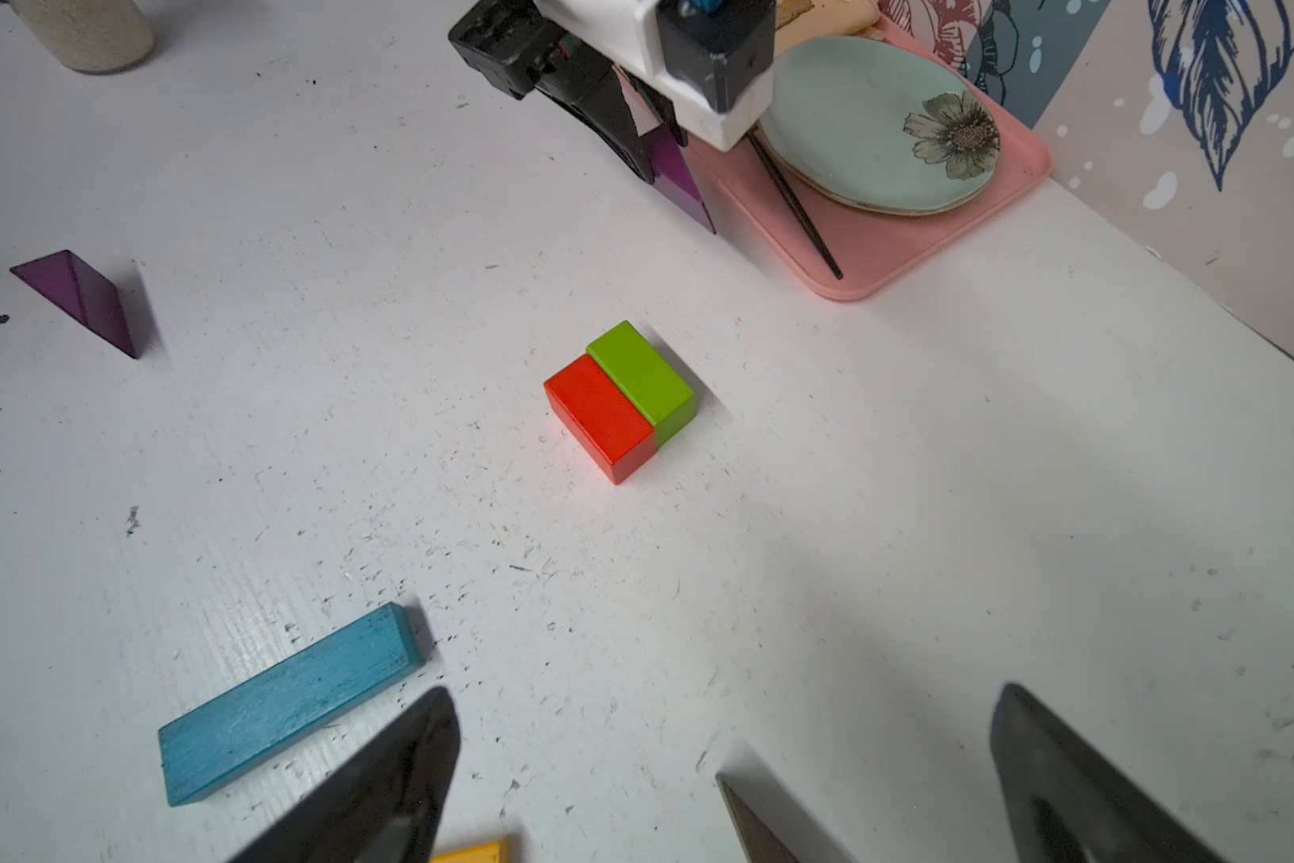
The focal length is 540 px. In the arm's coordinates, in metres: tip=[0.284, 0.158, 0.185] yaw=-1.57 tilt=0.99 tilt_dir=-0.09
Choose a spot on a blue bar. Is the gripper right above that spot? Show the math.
Blue bar: at (250, 722)
Spot straight below the gripper: (676, 727)
Error right in the image: about -0.175 m
Error up in the image: about -0.002 m
Image right, in the arm's axes = (cos(yaw), sin(yaw)) = (cos(-1.57), sin(-1.57)) = (0.001, -1.000)
Image up, in the arm's axes = (-sin(yaw), cos(yaw)) = (1.000, 0.001)
Move = error right * image right + error up * image up = -0.175 * (0.001, -1.000) + (-0.002) * (1.000, 0.001) = (-0.002, 0.175) m
Target = tip + move = (0.284, 0.158) + (-0.002, 0.175) = (0.282, 0.333) m
Distance to move = sqrt((-0.002)^2 + 0.175^2) = 0.175 m
Lined up (within 0.02 m)? 0.175 >= 0.02, so no
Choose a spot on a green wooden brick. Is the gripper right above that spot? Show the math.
Green wooden brick: at (654, 387)
Spot straight below the gripper: (676, 727)
Error right in the image: about -0.023 m
Error up in the image: about 0.149 m
Image right, in the arm's axes = (cos(yaw), sin(yaw)) = (cos(-1.57), sin(-1.57)) = (0.001, -1.000)
Image up, in the arm's axes = (-sin(yaw), cos(yaw)) = (1.000, 0.001)
Move = error right * image right + error up * image up = -0.023 * (0.001, -1.000) + 0.149 * (1.000, 0.001) = (0.149, 0.023) m
Target = tip + move = (0.284, 0.158) + (0.149, 0.023) = (0.433, 0.181) m
Distance to move = sqrt(0.149^2 + 0.023^2) = 0.151 m
Lined up (within 0.02 m)? 0.151 >= 0.02, so no
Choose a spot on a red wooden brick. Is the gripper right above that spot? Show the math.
Red wooden brick: at (590, 404)
Spot straight below the gripper: (676, 727)
Error right in the image: about -0.055 m
Error up in the image: about 0.137 m
Image right, in the arm's axes = (cos(yaw), sin(yaw)) = (cos(-1.57), sin(-1.57)) = (0.001, -1.000)
Image up, in the arm's axes = (-sin(yaw), cos(yaw)) = (1.000, 0.001)
Move = error right * image right + error up * image up = -0.055 * (0.001, -1.000) + 0.137 * (1.000, 0.001) = (0.137, 0.055) m
Target = tip + move = (0.284, 0.158) + (0.137, 0.055) = (0.421, 0.213) m
Distance to move = sqrt(0.137^2 + 0.055^2) = 0.148 m
Lined up (within 0.02 m)? 0.148 >= 0.02, so no
